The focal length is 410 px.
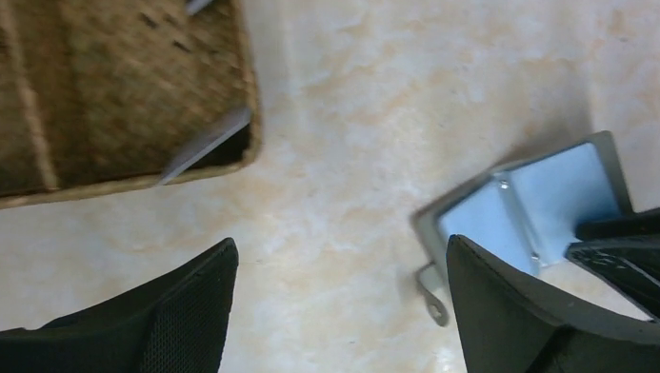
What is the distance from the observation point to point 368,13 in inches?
10.97

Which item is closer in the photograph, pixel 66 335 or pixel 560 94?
pixel 66 335

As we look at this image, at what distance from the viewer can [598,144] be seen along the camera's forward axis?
1.034 feet

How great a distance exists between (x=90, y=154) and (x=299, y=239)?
5.59 inches

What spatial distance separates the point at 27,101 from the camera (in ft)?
0.630

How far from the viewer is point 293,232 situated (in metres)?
0.292

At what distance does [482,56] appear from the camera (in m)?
0.300

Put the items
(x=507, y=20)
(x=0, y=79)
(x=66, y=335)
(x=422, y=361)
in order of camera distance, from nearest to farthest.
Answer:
(x=66, y=335), (x=0, y=79), (x=507, y=20), (x=422, y=361)

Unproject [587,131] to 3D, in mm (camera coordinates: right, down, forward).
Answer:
(212, -45, 329)

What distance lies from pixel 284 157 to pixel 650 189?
32.6 centimetres

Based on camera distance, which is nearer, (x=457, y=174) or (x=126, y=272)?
(x=126, y=272)

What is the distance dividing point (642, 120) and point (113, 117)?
0.408 metres

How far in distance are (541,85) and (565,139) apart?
5.0 centimetres

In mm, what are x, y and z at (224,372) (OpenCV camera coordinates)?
(-77, 135, 299)

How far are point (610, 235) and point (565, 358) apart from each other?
280mm

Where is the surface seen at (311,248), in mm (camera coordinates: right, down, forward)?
(-13, 45, 297)

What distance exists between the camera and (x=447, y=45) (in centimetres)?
29.4

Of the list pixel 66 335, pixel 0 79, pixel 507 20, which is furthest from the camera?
pixel 507 20

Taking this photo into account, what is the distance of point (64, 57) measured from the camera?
0.767ft

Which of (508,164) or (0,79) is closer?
(0,79)

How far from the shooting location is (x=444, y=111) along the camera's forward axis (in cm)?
30.1

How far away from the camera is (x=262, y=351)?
302 millimetres

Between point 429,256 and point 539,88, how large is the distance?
0.513 feet
